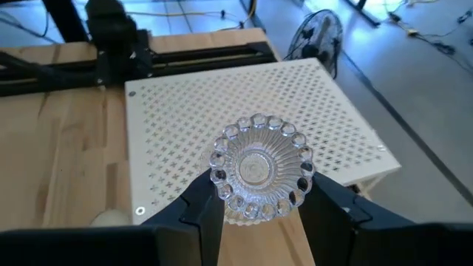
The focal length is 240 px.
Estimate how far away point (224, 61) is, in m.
0.632
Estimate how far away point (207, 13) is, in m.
2.498
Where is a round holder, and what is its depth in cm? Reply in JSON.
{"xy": [263, 169], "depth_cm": 9.0}
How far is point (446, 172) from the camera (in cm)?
157.6
